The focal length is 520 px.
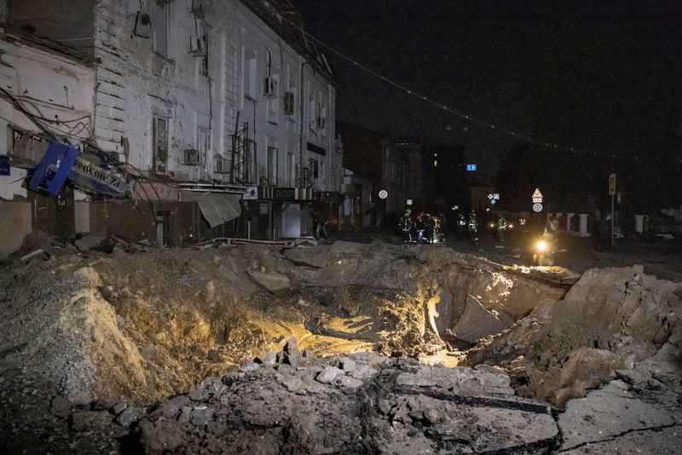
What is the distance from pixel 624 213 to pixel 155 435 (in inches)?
1512

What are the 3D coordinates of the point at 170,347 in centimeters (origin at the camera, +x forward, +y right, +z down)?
(873, -287, 201)

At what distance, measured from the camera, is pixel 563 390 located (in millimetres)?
6855

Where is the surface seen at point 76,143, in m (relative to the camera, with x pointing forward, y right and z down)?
(12.57, -6.39, -2.03)

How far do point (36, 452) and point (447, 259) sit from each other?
38.7 feet

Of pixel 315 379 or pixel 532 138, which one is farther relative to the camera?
pixel 532 138

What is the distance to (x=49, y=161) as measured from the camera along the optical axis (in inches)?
436

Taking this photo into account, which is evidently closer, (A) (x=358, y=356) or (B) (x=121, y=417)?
(B) (x=121, y=417)

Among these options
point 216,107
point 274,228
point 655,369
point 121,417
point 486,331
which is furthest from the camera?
point 274,228

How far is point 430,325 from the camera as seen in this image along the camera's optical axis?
1260 cm

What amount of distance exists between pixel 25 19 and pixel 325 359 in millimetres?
12024

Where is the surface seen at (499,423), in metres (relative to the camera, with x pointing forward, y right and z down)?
(5.65, 1.72, 2.13)

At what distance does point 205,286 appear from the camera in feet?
36.8

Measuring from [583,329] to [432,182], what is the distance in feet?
231

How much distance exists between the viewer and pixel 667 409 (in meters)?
5.68

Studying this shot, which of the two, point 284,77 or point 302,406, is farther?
point 284,77

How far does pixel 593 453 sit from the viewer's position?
16.2 ft

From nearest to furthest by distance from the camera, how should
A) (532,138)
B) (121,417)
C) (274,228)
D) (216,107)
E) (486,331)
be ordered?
(121,417) → (486,331) → (216,107) → (274,228) → (532,138)

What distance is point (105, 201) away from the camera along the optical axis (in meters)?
13.0

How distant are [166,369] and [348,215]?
33.5m

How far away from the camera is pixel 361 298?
13680 millimetres

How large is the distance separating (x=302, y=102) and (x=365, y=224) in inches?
709

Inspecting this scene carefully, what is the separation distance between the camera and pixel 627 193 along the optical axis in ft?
116
